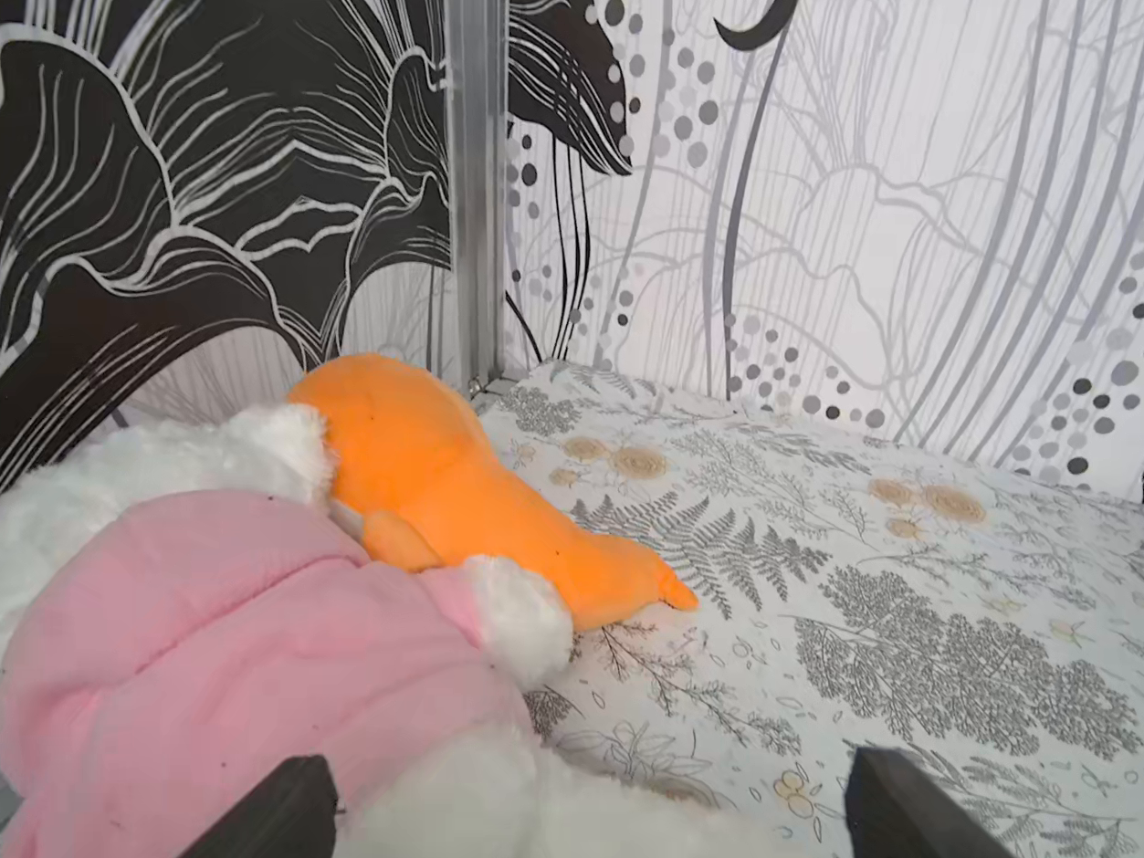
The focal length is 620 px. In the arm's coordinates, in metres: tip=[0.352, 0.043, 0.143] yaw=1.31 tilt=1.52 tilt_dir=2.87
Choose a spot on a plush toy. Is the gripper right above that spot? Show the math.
Plush toy: at (215, 643)
Spot straight below the gripper: below the image
Error right in the image ≈ -0.088 m
Error up in the image ≈ 0.052 m
Image right, in the arm's axes = (cos(yaw), sin(yaw)) = (cos(1.31), sin(1.31)) = (0.258, 0.966)
Image up, in the arm's axes = (-sin(yaw), cos(yaw)) = (-0.966, 0.258)
Move = error right × image right + error up × image up = -0.088 × (0.258, 0.966) + 0.052 × (-0.966, 0.258) = (-0.073, -0.072) m
New position = tip + move = (0.352, 0.043) + (-0.073, -0.072) = (0.279, -0.029) m
Distance to move = √((-0.073)² + (-0.072)²) = 0.103 m
Lined up (within 0.02 m)? 0.103 ≥ 0.02, so no
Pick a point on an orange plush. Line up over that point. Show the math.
Orange plush: at (446, 507)
Spot straight below the gripper: below the image
Error right in the image ≈ -0.051 m
Error up in the image ≈ 0.163 m
Image right, in the arm's axes = (cos(yaw), sin(yaw)) = (cos(1.31), sin(1.31)) = (0.258, 0.966)
Image up, in the arm's axes = (-sin(yaw), cos(yaw)) = (-0.966, 0.258)
Move = error right × image right + error up × image up = -0.051 × (0.258, 0.966) + 0.163 × (-0.966, 0.258) = (-0.171, -0.007) m
New position = tip + move = (0.352, 0.043) + (-0.171, -0.007) = (0.181, 0.036) m
Distance to move = √((-0.171)² + (-0.007)²) = 0.171 m
Lined up before moving (within 0.02 m)? 0.171 ≥ 0.02, so no
